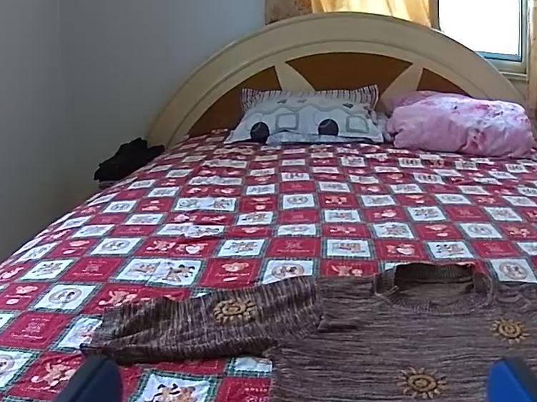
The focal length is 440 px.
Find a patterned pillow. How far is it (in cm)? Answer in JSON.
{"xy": [288, 116], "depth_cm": 171.5}
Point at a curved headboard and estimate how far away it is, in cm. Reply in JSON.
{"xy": [340, 48], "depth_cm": 185.3}
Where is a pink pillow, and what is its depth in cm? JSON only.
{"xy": [443, 122], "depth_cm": 157.0}
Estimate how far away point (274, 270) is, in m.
0.700
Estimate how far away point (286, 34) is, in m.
1.844
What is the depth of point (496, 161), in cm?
143.1
